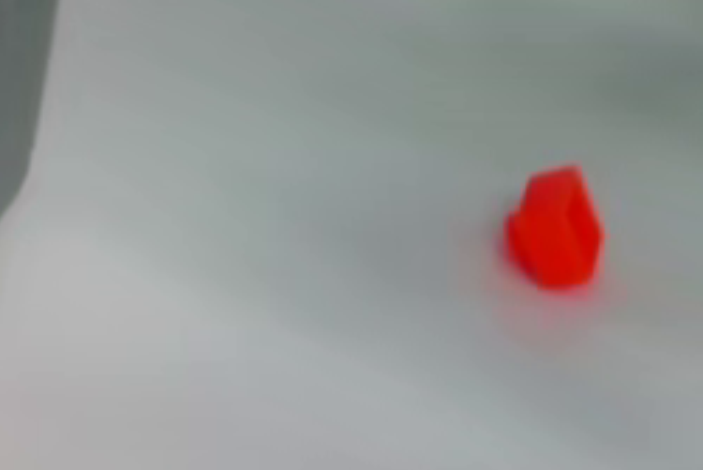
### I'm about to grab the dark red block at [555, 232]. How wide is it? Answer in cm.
1.7 cm

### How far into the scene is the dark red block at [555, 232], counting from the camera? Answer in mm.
300 mm

